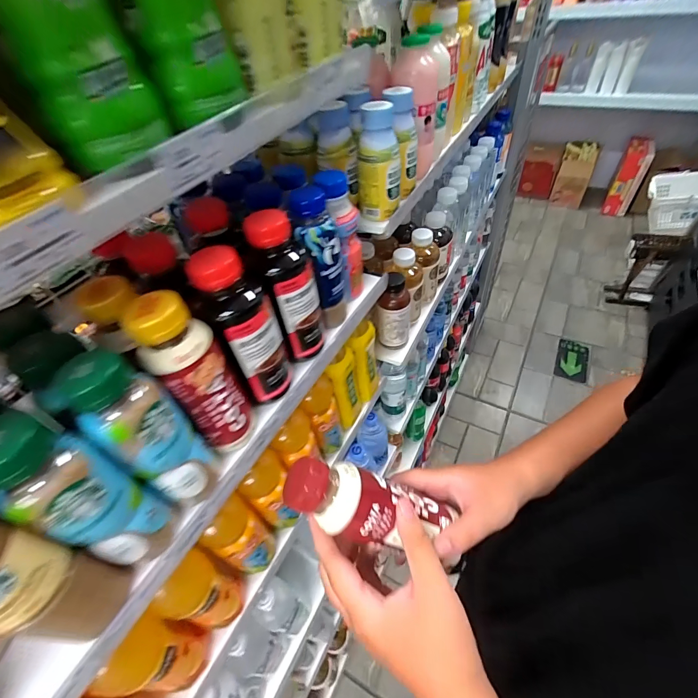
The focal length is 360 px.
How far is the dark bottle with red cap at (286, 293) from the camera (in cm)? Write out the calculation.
Endpoints: (256, 211), (320, 351)
Real size ≈ 16.4 cm
Apparent size = √((320 - 256)² + (351 - 211)²) = 154 px
Distance from the camera = focal length · real size / apparent size = 360 · 16.4 / 154 = 38.3 cm
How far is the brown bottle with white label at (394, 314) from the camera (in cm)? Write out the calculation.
Endpoints: (392, 271), (392, 349)
Real size ≈ 14.2 cm
Apparent size = 349 - 271 = 78 px
Distance from the camera = focal length · real size / apparent size = 360 · 14.2 / 78 = 65.5 cm
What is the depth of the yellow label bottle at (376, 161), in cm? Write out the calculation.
Endpoints: (380, 99), (379, 223)
Real size ≈ 15.9 cm
Apparent size = √((380 - 379)² + (223 - 99)²) = 124 px
Distance from the camera = focal length · real size / apparent size = 360 · 15.9 / 124 = 46.2 cm
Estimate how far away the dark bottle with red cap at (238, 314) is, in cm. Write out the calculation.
Endpoints: (199, 249), (287, 390)
Real size ≈ 16.1 cm
Apparent size = √((287 - 199)² + (390 - 249)²) = 166 px
Distance from the camera = focal length · real size / apparent size = 360 · 16.1 / 166 = 34.9 cm
